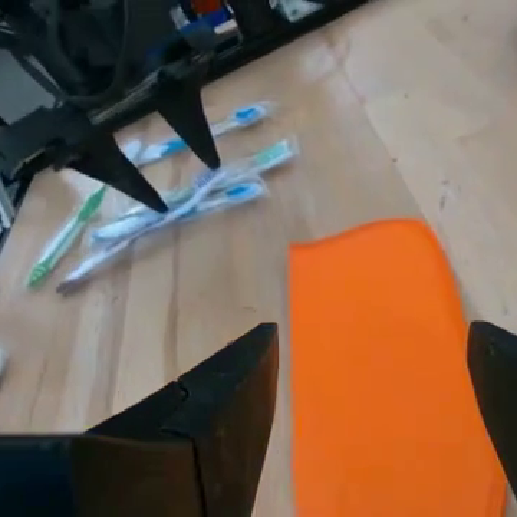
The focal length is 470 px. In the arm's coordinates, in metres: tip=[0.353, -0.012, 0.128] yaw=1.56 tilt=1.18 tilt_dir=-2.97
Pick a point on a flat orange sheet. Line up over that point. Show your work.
Flat orange sheet: at (384, 345)
Going straight down, the gripper lands at: (470, 500)
Error right in the picture ≈ -0.028 m
Error up in the picture ≈ 0.081 m
Picture right, in the arm's axes = (cos(yaw), sin(yaw)) = (cos(1.56), sin(1.56)) = (0.011, 1.000)
Picture up, in the arm's axes = (-sin(yaw), cos(yaw)) = (-1.000, 0.011)
Move = error right × picture right + error up × picture up = -0.028 × (0.011, 1.000) + 0.081 × (-1.000, 0.011) = (-0.081, -0.027) m
Goal = tip + move = (0.353, -0.012) + (-0.081, -0.027) = (0.272, -0.039) m
Length of the move = √((-0.081)² + (-0.027)²) = 0.085 m
Lined up before the move (within 0.02 m)? 0.085 ≥ 0.02, so no
